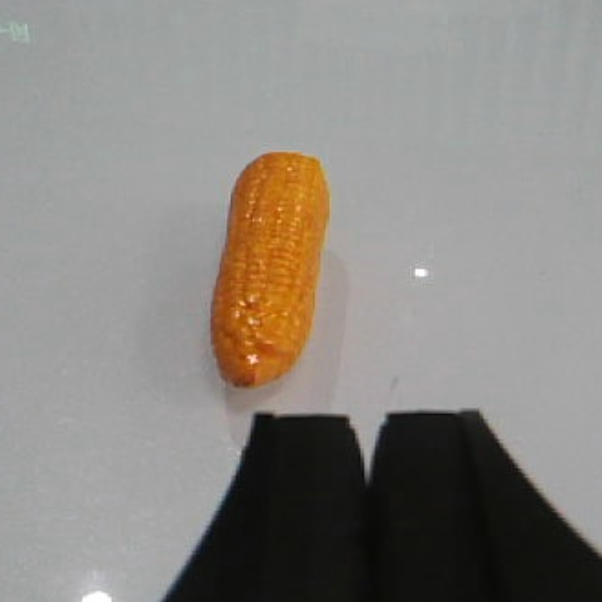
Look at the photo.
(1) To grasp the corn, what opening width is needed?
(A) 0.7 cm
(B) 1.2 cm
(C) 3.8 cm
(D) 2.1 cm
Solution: C
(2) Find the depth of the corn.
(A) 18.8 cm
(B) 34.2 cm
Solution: B
